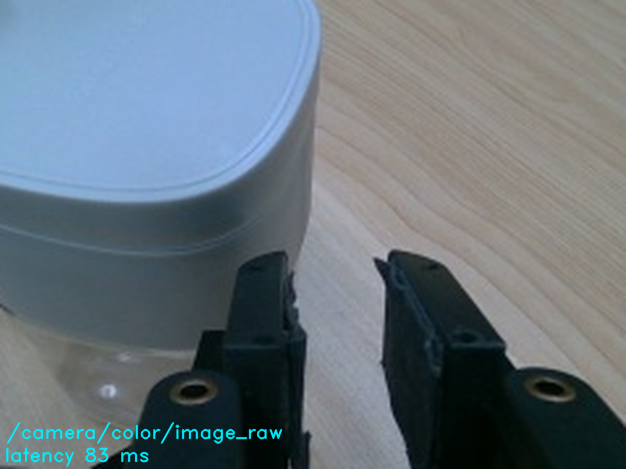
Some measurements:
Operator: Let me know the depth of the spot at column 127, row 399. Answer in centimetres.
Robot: 18.5
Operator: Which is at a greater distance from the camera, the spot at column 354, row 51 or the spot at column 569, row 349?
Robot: spot at column 354, row 51
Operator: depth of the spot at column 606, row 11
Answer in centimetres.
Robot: 36.3
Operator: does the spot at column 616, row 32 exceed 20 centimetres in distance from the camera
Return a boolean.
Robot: True
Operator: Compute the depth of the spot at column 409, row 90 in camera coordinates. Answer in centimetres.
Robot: 29.9
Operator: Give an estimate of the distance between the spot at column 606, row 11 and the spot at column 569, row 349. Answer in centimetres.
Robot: 24.9
